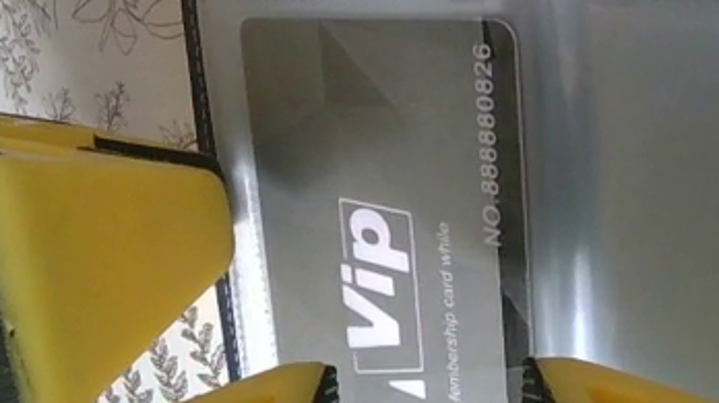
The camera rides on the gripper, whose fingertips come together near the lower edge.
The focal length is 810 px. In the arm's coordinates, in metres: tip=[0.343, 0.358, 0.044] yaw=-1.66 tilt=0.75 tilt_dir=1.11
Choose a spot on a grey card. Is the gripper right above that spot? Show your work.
Grey card: pixel (397, 193)
Where the gripper would land: (541, 322)
Offset right in the image ≈ -0.023 m
Offset up in the image ≈ 0.015 m
Image right, in the arm's axes = (cos(yaw), sin(yaw)) = (cos(-1.66), sin(-1.66)) = (-0.089, -0.996)
Image up, in the arm's axes = (-sin(yaw), cos(yaw)) = (0.996, -0.089)
Move = offset right * image right + offset up * image up = -0.023 * (-0.089, -0.996) + 0.015 * (0.996, -0.089) = (0.017, 0.022) m
Goal = tip + move = (0.343, 0.358) + (0.017, 0.022) = (0.360, 0.380) m
Distance to move = sqrt(0.017^2 + 0.022^2) = 0.028 m
Lined up (within 0.02 m)? 0.028 >= 0.02, so no
